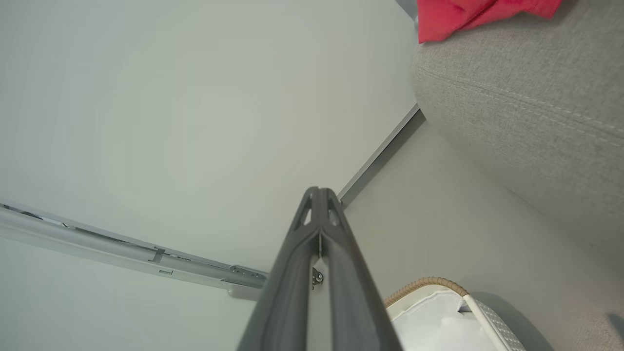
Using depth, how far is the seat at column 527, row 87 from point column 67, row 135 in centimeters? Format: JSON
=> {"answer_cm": 84.1}
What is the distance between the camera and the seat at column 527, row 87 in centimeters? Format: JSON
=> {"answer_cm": 17.9}
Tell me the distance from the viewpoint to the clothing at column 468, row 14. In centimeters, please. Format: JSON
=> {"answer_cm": 21.5}
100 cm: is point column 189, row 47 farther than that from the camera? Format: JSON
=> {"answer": false}
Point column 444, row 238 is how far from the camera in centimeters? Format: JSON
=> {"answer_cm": 52.1}
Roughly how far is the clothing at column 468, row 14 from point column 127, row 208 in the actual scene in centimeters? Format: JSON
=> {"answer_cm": 87.6}
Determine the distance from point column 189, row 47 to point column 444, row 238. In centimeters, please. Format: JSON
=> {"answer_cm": 69.5}
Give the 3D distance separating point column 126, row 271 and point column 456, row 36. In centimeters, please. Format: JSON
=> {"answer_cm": 87.3}
